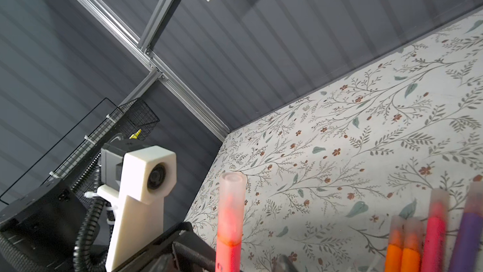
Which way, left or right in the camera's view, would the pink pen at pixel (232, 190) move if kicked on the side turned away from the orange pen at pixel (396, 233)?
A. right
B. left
A. right
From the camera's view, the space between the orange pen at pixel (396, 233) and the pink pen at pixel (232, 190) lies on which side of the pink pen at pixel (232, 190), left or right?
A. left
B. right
B. right
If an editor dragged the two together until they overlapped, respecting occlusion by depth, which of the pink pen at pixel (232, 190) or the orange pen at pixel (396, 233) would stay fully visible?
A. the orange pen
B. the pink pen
B. the pink pen
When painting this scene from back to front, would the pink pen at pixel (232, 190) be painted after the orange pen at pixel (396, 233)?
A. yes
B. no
A. yes
